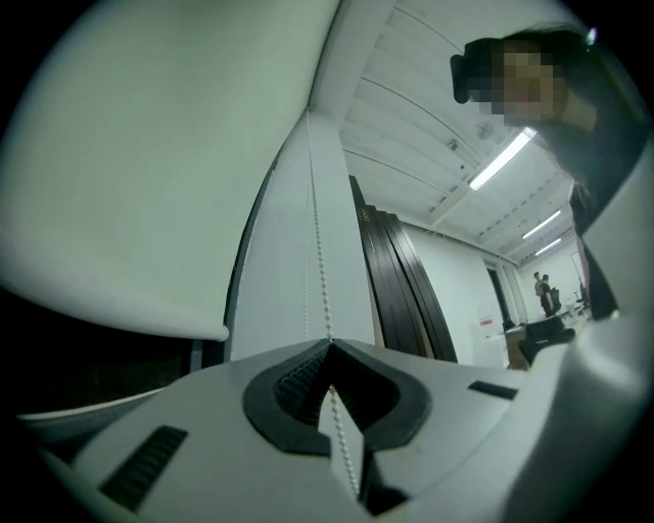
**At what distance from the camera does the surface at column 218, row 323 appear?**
Estimated at 18.2 centimeters.

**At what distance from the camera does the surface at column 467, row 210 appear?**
Estimated at 219.6 centimeters.

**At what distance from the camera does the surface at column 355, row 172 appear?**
Estimated at 182.0 centimeters.

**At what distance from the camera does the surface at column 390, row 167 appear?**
Estimated at 173.5 centimeters.

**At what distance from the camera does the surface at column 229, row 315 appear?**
Estimated at 20.6 centimeters.

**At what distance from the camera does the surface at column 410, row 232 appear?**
Estimated at 245.9 centimeters.

